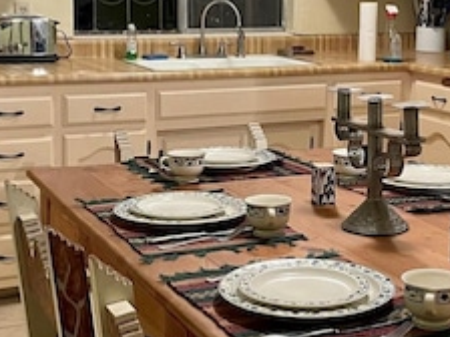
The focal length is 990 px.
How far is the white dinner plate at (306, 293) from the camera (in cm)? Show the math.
Edges: (216, 289), (396, 289)
Real span ≈ 29.3 cm
Span in pixels = 396 − 216 = 180 px
Distance = focal length × real span / span in pixels = 990 × 29.3 / 180 = 161.2 cm
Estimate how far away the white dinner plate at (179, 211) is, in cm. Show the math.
Edges: (111, 211), (246, 211)
Real span ≈ 28.3 cm
Span in pixels = 246 − 111 = 135 px
Distance = focal length × real span / span in pixels = 990 × 28.3 / 135 = 207.5 cm
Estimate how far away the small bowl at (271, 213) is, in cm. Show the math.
Edges: (246, 215), (290, 215)
Real span ≈ 8.7 cm
Span in pixels = 290 − 246 = 44 px
Distance = focal length × real span / span in pixels = 990 × 8.7 / 44 = 195.8 cm
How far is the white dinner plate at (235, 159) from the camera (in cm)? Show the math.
Edges: (203, 159), (276, 159)
Real span ≈ 19.2 cm
Span in pixels = 276 − 203 = 73 px
Distance = focal length × real span / span in pixels = 990 × 19.2 / 73 = 260.4 cm
